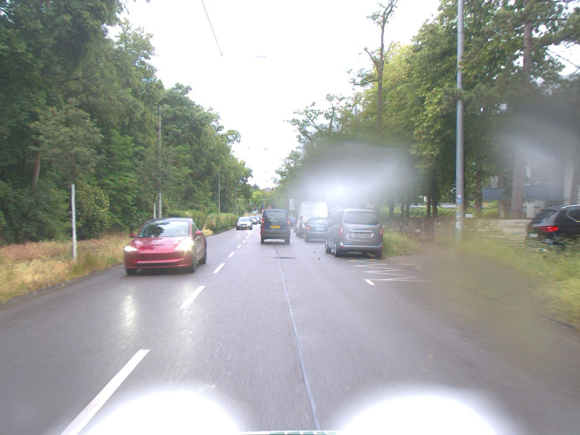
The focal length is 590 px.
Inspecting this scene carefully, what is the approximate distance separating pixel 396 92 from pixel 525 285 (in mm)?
25883

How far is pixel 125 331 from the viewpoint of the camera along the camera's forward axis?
306 inches

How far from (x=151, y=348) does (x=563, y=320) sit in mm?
5998

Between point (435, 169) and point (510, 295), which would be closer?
point (510, 295)

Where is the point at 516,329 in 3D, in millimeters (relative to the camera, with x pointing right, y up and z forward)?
(3197, -1505, 8299)

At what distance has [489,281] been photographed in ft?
40.8

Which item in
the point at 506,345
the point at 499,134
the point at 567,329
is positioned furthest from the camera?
the point at 499,134

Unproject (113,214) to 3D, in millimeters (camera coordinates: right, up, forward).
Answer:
(-12924, 204, 42660)

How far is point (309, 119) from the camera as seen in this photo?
55.9 m

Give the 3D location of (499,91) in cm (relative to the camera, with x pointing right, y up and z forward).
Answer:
(788, 452, 2208)

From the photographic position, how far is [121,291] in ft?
39.1

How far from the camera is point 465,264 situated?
45.5ft

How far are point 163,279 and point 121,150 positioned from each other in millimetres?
31386

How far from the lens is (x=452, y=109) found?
84.9ft

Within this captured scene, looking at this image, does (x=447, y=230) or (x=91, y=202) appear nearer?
(x=447, y=230)

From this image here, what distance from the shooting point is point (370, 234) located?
2195cm

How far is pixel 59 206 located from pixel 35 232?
2883 millimetres

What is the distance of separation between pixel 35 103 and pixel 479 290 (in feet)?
58.4

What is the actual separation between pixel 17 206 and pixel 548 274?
2305 cm

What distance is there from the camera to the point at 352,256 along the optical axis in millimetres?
22369

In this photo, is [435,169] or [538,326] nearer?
[538,326]

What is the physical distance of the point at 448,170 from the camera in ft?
108

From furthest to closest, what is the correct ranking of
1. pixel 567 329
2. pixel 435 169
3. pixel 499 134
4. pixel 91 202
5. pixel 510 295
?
pixel 91 202 > pixel 435 169 > pixel 499 134 > pixel 510 295 > pixel 567 329
